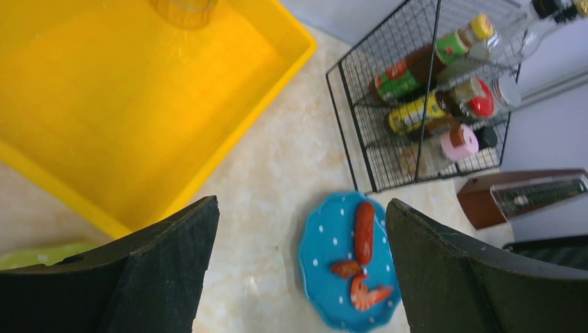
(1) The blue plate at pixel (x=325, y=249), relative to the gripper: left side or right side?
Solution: Right!
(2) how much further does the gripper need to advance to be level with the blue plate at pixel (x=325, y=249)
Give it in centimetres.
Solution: 10.2 centimetres more.
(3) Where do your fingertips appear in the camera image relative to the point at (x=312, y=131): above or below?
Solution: The fingertips appear below the point at (x=312, y=131) in the camera image.
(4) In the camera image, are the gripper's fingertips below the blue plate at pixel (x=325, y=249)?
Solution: No.
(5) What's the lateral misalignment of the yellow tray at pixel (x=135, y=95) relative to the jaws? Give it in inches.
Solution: Close to 7.7 inches to the left.
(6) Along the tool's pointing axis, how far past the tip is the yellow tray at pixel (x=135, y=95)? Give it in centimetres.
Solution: 21.1 centimetres ahead.
